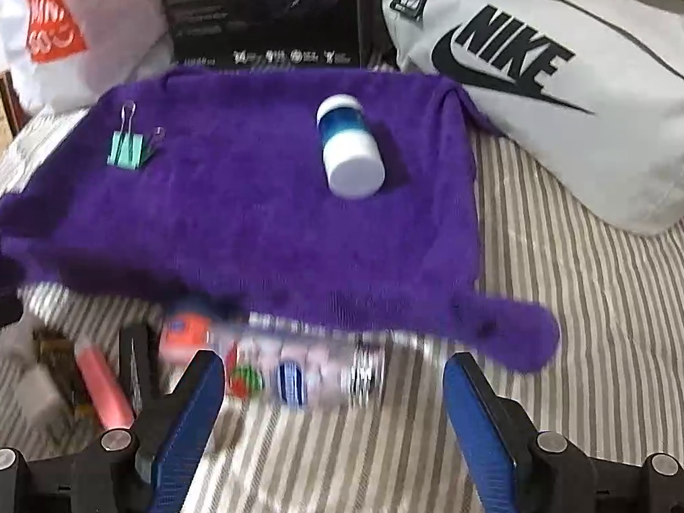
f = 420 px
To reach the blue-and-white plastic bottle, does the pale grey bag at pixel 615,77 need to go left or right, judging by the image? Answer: left
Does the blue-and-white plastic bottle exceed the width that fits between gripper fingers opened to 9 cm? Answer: No
